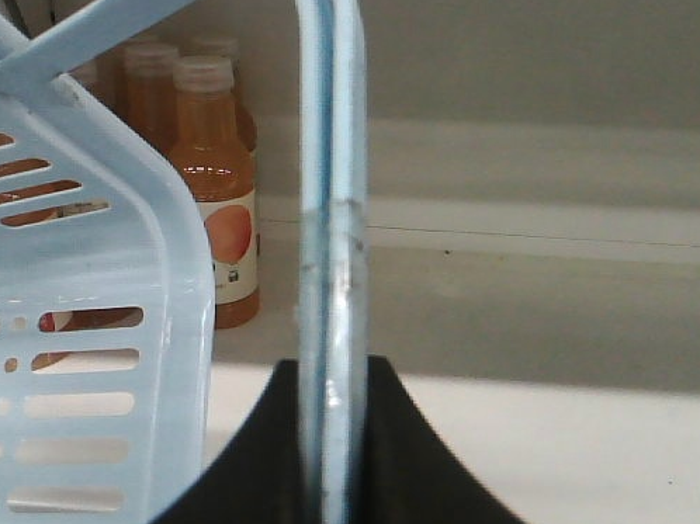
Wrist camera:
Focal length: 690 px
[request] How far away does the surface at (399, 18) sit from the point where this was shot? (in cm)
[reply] 55.3 cm.
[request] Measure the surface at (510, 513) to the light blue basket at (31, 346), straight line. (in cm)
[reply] 26.6 cm.
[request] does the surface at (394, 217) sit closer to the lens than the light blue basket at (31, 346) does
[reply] No.
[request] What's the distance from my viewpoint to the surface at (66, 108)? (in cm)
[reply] 19.2 cm.
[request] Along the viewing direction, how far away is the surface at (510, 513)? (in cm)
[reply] 7.9 cm.
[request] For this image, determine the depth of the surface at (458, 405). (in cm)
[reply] 44.3 cm.
